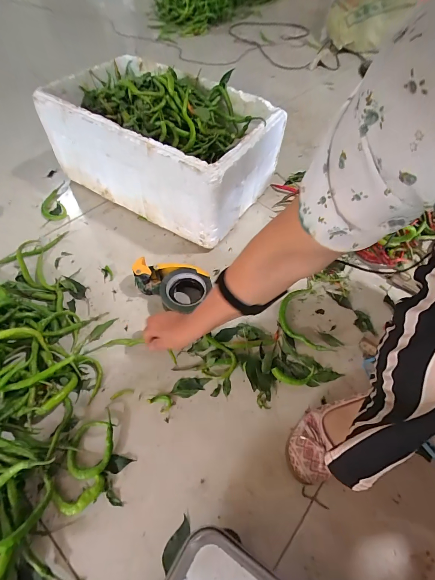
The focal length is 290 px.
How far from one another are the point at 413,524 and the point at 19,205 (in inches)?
41.13

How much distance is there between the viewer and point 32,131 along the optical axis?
3.754 ft

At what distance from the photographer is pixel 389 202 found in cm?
20.2

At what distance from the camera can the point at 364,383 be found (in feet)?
1.810

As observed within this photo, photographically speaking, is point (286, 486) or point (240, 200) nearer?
point (286, 486)

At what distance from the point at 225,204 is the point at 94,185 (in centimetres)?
38.9

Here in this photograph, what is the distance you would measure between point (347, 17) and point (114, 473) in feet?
6.257

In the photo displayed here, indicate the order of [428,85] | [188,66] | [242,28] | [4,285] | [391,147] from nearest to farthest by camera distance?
[428,85]
[391,147]
[4,285]
[188,66]
[242,28]

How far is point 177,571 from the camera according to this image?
335 millimetres

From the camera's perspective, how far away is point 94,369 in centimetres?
54.9

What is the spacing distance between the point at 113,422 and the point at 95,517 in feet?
0.424

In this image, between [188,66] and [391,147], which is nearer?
[391,147]

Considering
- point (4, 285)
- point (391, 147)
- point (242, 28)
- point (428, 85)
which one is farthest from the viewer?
point (242, 28)

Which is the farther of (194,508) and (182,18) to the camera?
(182,18)

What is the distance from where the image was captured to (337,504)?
451mm

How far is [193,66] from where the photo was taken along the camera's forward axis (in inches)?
57.16

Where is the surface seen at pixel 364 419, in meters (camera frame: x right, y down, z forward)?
(0.160, 0.141, 0.318)

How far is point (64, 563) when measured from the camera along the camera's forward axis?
397 mm

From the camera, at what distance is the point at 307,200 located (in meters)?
0.253

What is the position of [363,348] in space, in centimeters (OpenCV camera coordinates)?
(29.7, 11.8, 59.2)

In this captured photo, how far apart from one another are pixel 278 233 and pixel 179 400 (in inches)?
14.11

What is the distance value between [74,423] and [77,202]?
614mm

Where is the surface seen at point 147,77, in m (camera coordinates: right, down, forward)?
(-0.166, -0.501, 0.689)
